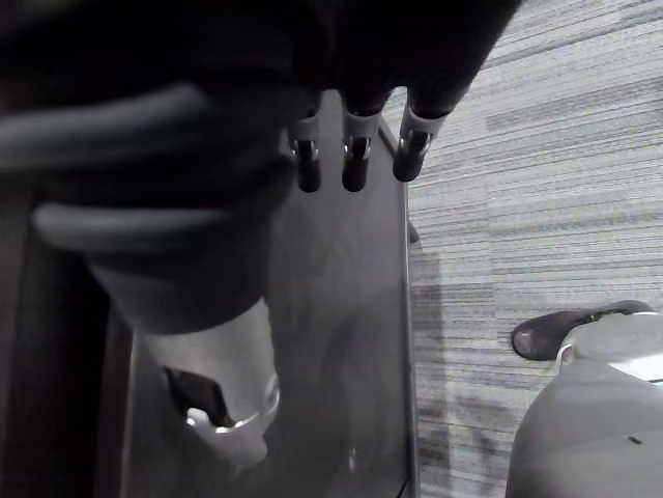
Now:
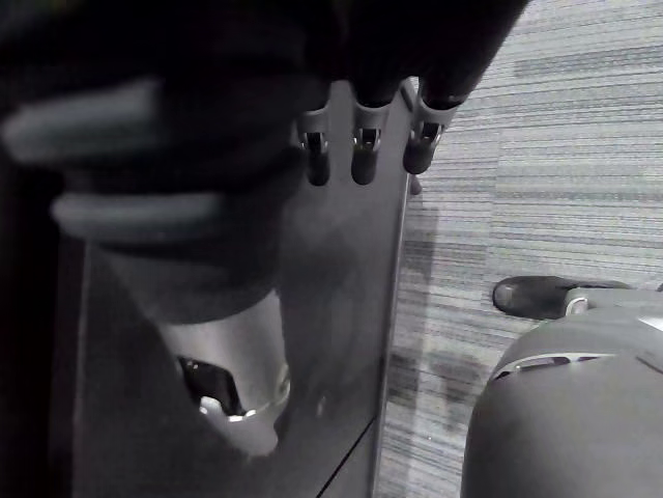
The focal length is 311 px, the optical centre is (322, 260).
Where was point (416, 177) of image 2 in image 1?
[413, 226]
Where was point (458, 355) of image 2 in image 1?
[485, 401]
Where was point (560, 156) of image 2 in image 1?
[544, 192]
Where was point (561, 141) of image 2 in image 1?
[542, 179]
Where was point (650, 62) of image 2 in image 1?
[608, 102]
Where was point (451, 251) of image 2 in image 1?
[457, 292]
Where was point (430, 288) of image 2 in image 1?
[443, 332]
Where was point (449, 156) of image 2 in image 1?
[440, 204]
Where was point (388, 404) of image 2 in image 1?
[421, 468]
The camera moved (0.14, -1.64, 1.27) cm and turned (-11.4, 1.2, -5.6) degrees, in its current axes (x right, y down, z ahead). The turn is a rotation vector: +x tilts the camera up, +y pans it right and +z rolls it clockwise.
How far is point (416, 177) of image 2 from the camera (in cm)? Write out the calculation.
In image 1: (413, 226)
Lens distortion: small
Without the rotation = (413, 226) rotated by (11.4, -1.2, 5.6) degrees = (416, 171)
Shift in y = 171 − 177 = -6 px, too small to triangulate
Depth ≈ 61.9 cm
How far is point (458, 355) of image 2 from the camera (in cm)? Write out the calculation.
In image 1: (485, 401)
Lens distortion: small
Without the rotation = (485, 401) rotated by (11.4, -1.2, 5.6) degrees = (455, 344)
Shift in y = 344 − 355 = -11 px
Pixels from centre = 344 − 260 = 84 px
Depth = (focal length × move down − pixels from centre × move ahead) ÷ shift = (311 × (-1.64) − 84 × 1.27) ÷ (-11) = (-510.04 − 106.68) ÷ (-11) = -616.72 ÷ (-11) = 56.1 cm
